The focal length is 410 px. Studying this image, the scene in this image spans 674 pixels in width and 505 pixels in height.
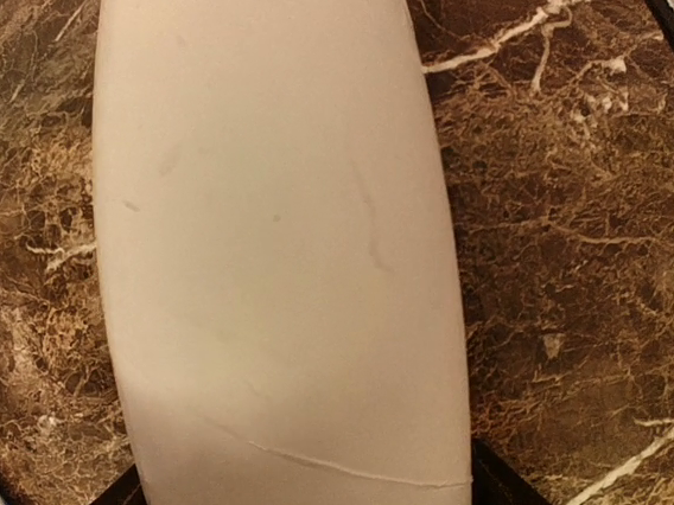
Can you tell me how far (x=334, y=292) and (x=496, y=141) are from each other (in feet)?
0.271

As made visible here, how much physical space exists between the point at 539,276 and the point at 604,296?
0.025 metres

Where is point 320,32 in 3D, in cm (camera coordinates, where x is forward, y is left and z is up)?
(7.8, 0.3, 4.7)

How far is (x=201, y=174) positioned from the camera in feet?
0.246

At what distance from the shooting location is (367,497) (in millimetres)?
70

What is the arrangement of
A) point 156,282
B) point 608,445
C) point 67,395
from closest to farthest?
point 156,282 < point 608,445 < point 67,395

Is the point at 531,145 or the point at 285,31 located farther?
the point at 531,145

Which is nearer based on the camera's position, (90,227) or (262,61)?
(262,61)

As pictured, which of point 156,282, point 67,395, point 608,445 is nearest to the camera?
point 156,282

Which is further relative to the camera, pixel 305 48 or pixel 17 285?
pixel 17 285

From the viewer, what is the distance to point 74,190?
0.463 ft

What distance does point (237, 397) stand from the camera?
72mm

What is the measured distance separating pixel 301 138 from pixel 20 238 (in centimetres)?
15.1

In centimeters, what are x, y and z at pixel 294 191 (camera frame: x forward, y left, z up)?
(7.5, 0.8, 1.1)

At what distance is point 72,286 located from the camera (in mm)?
137

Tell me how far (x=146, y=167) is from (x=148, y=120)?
1.1 centimetres

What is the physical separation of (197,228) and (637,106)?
6.02 inches

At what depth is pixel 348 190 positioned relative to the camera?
0.076 meters

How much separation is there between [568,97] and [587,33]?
33 mm

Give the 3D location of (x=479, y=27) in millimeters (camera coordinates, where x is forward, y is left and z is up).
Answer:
(126, -52, 81)

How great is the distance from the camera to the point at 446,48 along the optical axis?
126mm

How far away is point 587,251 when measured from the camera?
0.378 ft

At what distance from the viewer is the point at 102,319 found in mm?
134
